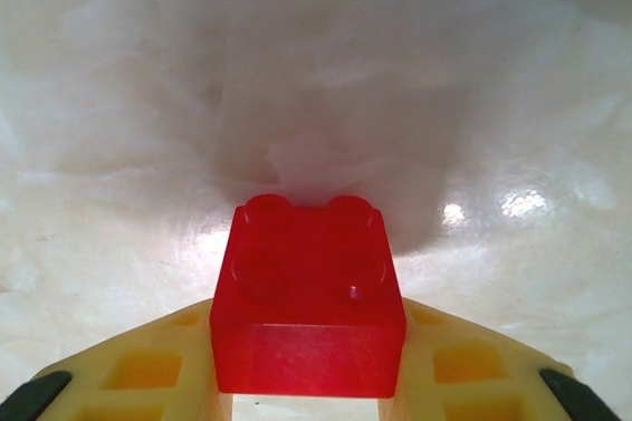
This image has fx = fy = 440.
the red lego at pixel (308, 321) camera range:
7.0 centimeters.
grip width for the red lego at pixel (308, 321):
3.1 centimeters.
